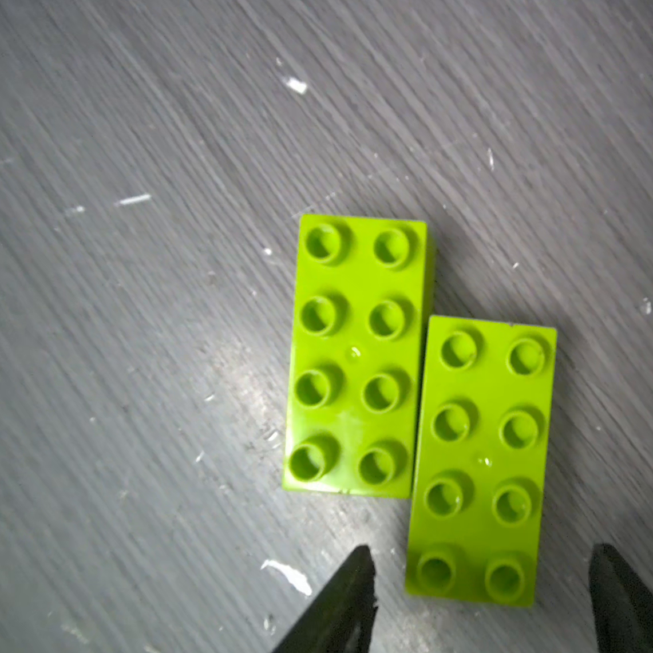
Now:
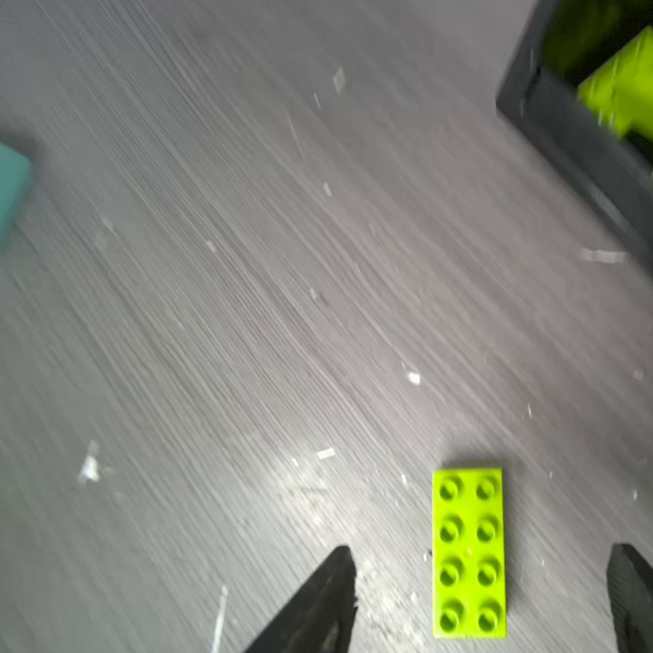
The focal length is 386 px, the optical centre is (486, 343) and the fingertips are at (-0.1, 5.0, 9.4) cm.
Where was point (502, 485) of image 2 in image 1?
[425, 251]
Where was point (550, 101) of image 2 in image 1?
out of view
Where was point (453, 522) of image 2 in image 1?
[329, 299]
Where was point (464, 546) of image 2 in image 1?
[348, 343]
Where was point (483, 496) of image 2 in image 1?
[387, 260]
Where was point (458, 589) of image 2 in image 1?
[330, 413]
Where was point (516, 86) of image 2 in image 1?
out of view
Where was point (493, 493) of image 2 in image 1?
[405, 257]
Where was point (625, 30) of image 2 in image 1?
out of view
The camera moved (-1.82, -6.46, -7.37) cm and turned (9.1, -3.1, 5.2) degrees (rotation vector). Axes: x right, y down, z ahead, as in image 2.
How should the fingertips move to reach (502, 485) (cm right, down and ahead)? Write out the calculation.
Same point in image 1: (425, 251)
Lens distortion: small
Without the rotation = (425, 251) rotated by (-9.1, 3.1, -5.2) degrees = (442, 319)
Shift in y = 319 - 485 = -166 px
Pixels from centre = 319 - 343 = -24 px
Depth = (focal length * move down - pixels from centre * move ahead) / shift = (386 * (-6.46) - (-24) * (-7.37)) / (-166) = (-2493.56 - 176.88) / (-166) = -2670.44 / (-166) = 16.1 cm
Right of the camera ~ 0.7 cm
Down from the camera ~ 5.5 cm
From the fingertips = (right, down, depth) - fingertips = (0.7, 5.5, 16.1) - (-0.1, 5.0, 9.4) = (0.8, 0.5, 6.7) cm
Would the fingertips close on that exact spot? no
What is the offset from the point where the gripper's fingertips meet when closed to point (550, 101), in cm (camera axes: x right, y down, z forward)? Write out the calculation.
Same point in image 1: out of view, so can't triangulate
Depth by eye ~ 17.7 cm
Right of the camera ~ 3.0 cm
Down from the camera ~ -10.5 cm
From the fingertips = (right, down, depth) - fingertips = (3.0, -10.5, 17.7) - (-0.1, 5.0, 9.4) = (3.1, -15.5, 8.3) cm
Would the fingertips close on that exact spot? no
